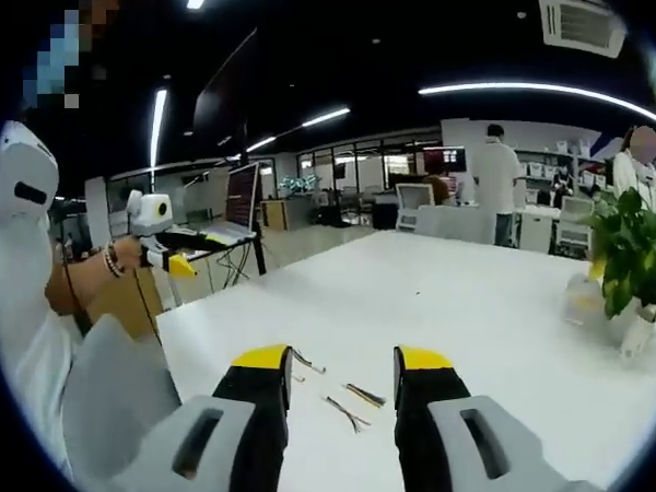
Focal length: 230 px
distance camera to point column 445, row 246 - 3.1 ft
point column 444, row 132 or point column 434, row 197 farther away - point column 444, row 132
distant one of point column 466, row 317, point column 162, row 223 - point column 466, row 317
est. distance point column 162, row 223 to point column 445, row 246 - 3.4 ft
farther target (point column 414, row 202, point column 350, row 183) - point column 350, row 183
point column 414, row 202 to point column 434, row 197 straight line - 0.8 ft
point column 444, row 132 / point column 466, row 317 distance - 19.6 ft
